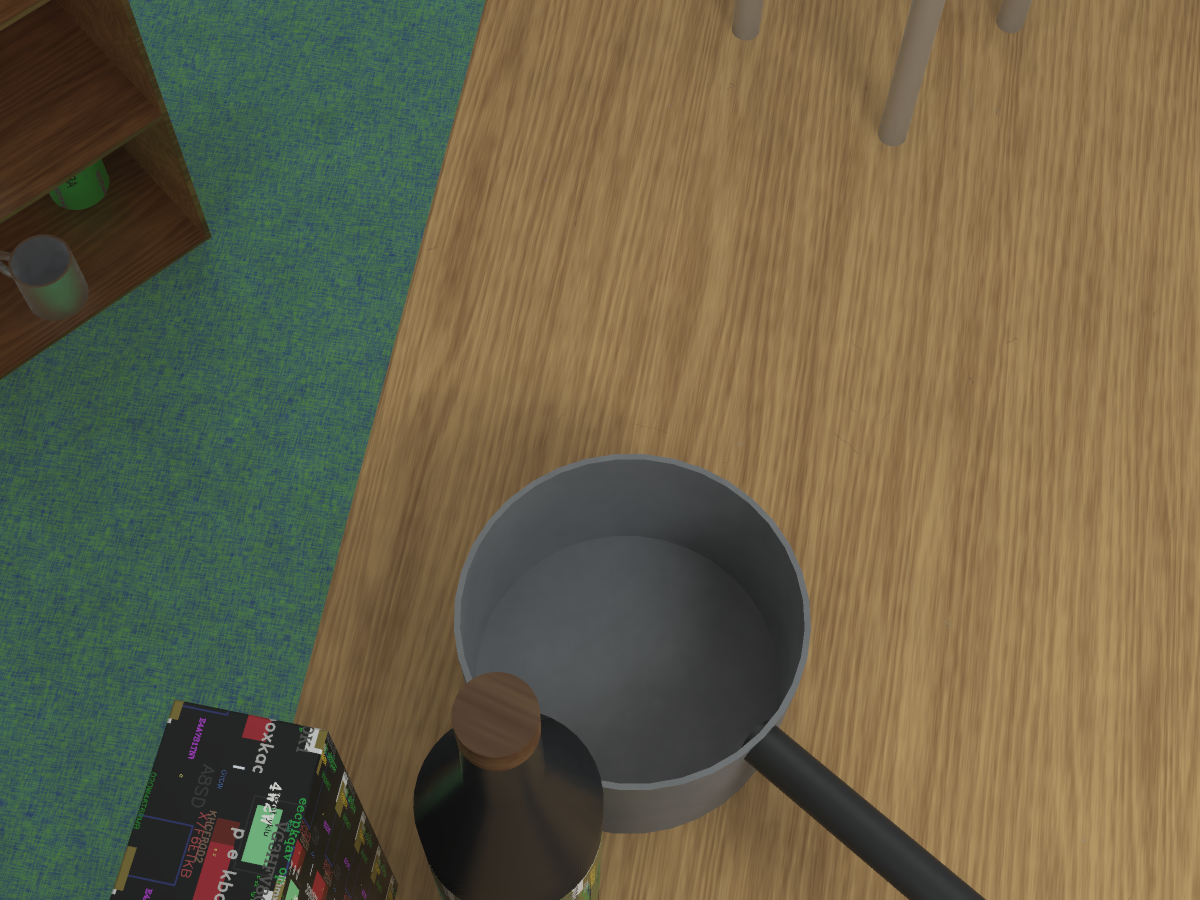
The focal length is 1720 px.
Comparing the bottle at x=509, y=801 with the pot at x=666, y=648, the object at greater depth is the pot.
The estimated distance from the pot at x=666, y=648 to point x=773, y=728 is 12.1 centimetres.
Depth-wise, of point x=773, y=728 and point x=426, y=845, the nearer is point x=426, y=845.
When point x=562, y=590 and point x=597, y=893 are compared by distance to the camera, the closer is point x=597, y=893.
